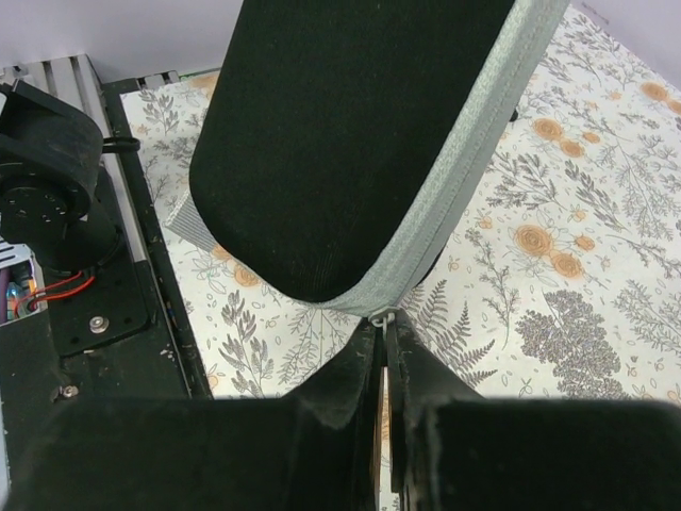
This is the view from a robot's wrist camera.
**Question:** From the camera's point of view, which is nearer: pixel (286, 243) or pixel (516, 362)?
**Answer:** pixel (286, 243)

**Question:** Judging from the image, how far is pixel (385, 185) from pixel (632, 290)?
**Answer:** around 16.6 in

**Question:** Does pixel (217, 450) fall at a range of less than 2 in from the camera? (Y/N)
**Answer:** Y

**Question:** What's the depth of pixel (632, 290) in this frame?
**Answer:** around 16.7 in

